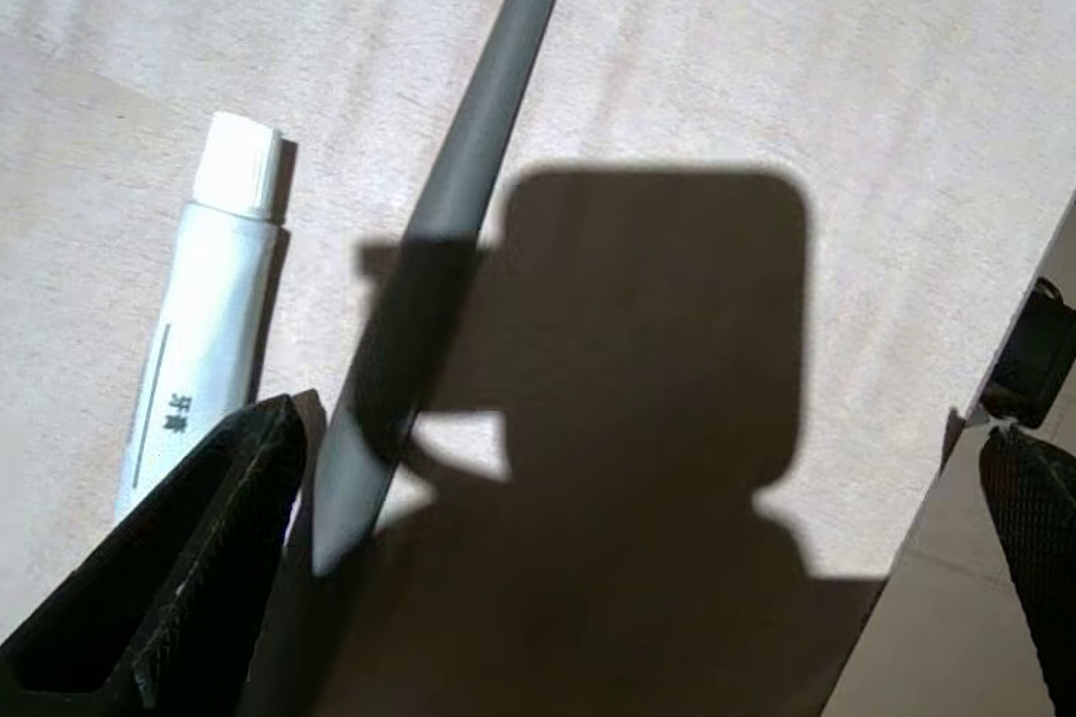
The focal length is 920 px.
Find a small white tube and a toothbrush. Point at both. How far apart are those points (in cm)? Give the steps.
Small white tube: pixel (206, 314), depth ~ 12.3 cm
Toothbrush: pixel (455, 199), depth ~ 13.3 cm
Offset in the image plane ~ 3.7 cm
Depth offset = 13.3 - 12.3 = 1.0 cm
Distance = sqrt(offset in the image plane**2 + depth offset**2) = sqrt(3.7**2 + 1.0**2) = 3.8 cm
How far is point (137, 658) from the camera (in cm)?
7.5
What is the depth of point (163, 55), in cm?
12.7
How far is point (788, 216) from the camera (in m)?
0.14
